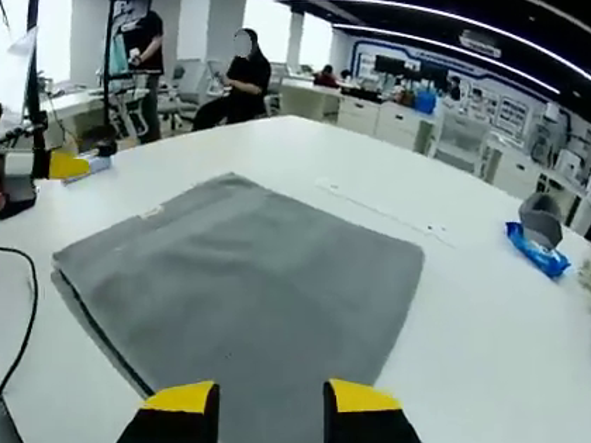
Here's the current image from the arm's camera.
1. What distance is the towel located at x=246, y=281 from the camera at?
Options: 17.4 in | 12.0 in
12.0 in
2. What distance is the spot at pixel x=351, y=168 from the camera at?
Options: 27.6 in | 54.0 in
27.6 in
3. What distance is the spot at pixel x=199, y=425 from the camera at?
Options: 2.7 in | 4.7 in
2.7 in
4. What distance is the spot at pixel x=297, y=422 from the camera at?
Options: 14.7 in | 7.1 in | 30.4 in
7.1 in
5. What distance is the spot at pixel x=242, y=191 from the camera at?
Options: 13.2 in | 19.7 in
19.7 in
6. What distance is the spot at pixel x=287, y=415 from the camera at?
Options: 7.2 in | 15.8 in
7.2 in
